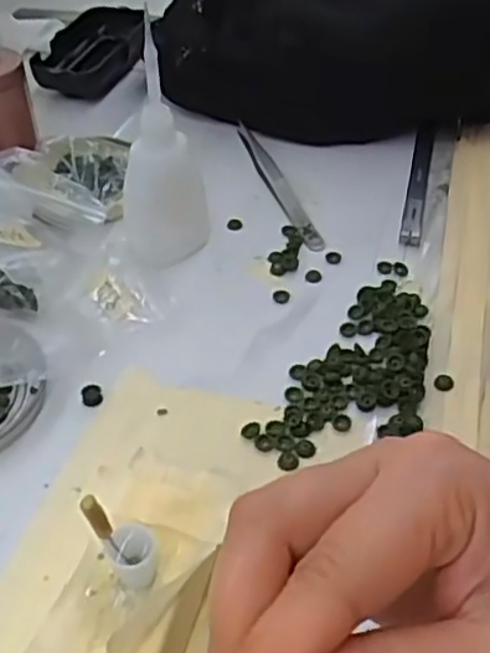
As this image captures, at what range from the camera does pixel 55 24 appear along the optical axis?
573 millimetres

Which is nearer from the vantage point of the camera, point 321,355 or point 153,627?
point 153,627

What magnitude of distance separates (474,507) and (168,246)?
243 mm

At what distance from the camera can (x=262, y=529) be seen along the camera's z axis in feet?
0.587

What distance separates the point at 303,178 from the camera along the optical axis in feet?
1.474

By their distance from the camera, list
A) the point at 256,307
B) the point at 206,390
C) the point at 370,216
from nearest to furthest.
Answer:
the point at 206,390 → the point at 256,307 → the point at 370,216

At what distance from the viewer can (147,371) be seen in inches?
13.22

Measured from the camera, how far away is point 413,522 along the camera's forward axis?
0.571 feet

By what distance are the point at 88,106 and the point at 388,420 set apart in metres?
0.333

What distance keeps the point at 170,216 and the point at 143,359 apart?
3.18 inches

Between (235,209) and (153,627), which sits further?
(235,209)

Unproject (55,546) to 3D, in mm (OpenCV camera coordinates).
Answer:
(-68, 79, 283)

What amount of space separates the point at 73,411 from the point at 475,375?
0.174 m

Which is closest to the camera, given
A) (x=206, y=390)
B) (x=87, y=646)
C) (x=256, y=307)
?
(x=87, y=646)

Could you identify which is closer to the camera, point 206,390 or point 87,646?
point 87,646

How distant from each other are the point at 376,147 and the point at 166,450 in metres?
0.259

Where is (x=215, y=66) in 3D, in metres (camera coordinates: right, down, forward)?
(-0.019, -0.164, 0.472)

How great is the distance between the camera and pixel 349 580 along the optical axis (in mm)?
167

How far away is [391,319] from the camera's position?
0.356m

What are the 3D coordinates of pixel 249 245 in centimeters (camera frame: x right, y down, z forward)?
(0.3, -4.4, 40.6)

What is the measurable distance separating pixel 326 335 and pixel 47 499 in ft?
0.462

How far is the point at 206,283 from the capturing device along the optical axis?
15.06 inches

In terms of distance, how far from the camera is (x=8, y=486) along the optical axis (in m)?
0.303
